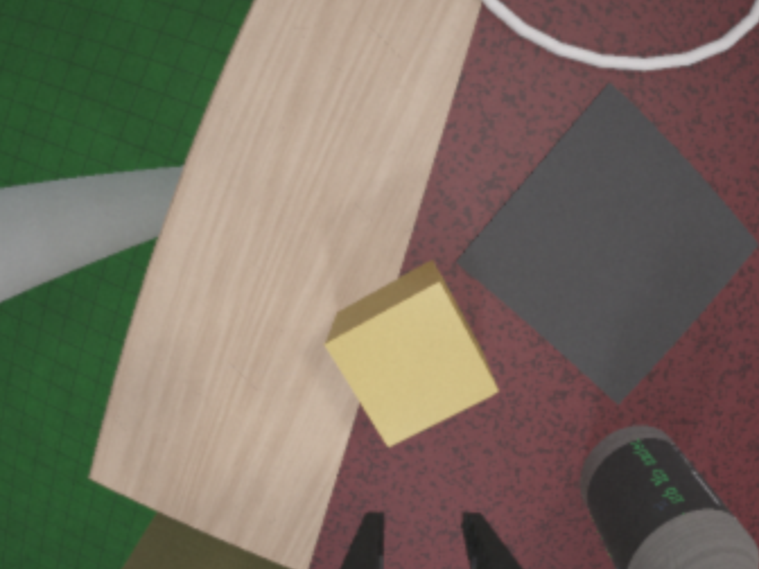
Estimate how far from the lens the tile seen at (611, 244) is.
a. 30.2 inches b. 17.6 inches c. 10.2 inches
c
Relative to the claw's center line in the wrist camera, how far up or down is the block seen at (409, 355)?
Up 0.5 inches
How far sideways must you move the gripper to be aligned with the tile seen at (611, 244)?
a. left 3.7 inches b. right 3.7 inches
b
Determine if the end effector, advanced 1 inch along its pointing direction, would still be short of the bottle.
a. Yes b. No
a
